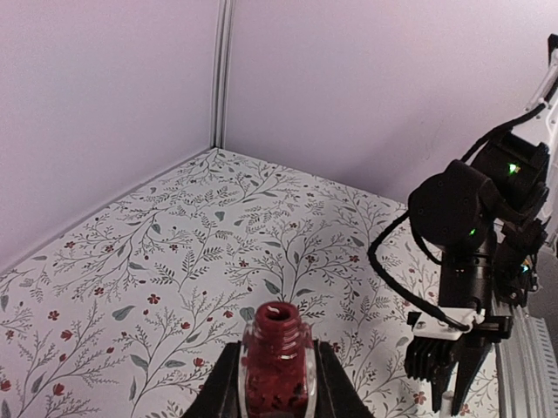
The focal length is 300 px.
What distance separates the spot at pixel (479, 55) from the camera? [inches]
~19.2 inches
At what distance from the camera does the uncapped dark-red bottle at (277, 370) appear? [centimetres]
~7.1 centimetres
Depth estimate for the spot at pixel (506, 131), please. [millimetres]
~238 millimetres
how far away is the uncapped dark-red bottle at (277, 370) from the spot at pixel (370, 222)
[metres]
~0.538 metres
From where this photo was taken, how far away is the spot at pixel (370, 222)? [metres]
~0.575 metres
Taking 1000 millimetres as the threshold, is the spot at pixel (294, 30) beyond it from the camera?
no
